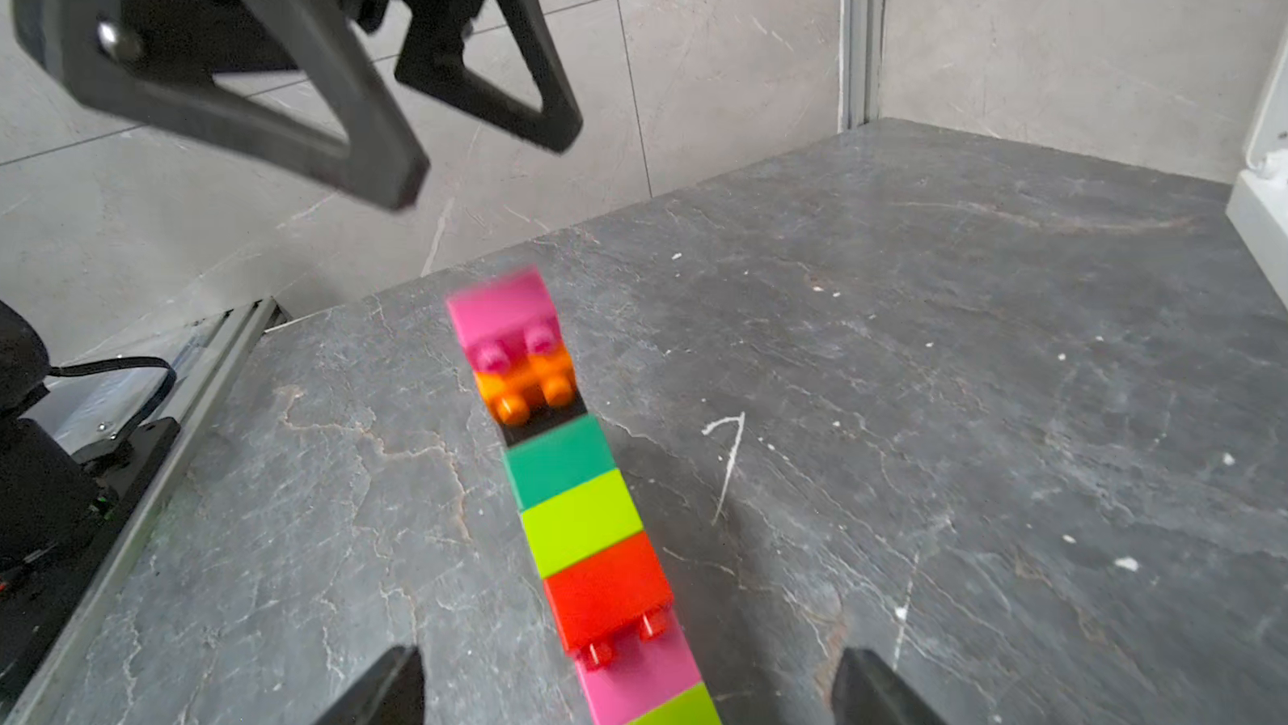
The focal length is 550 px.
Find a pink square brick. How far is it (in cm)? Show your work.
Pixel: (652, 671)
Opposite edges: (587, 698), (688, 645)
Size in the image = √((688 − 587)² + (698 − 645)²) = 114 px
Actual size ≈ 2.9 cm
Distance = focal length × actual size / size in the image = 550 × 2.9 / 114 = 14.0 cm
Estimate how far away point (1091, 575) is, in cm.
18.6
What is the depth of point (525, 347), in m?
0.18
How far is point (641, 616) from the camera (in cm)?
14.5
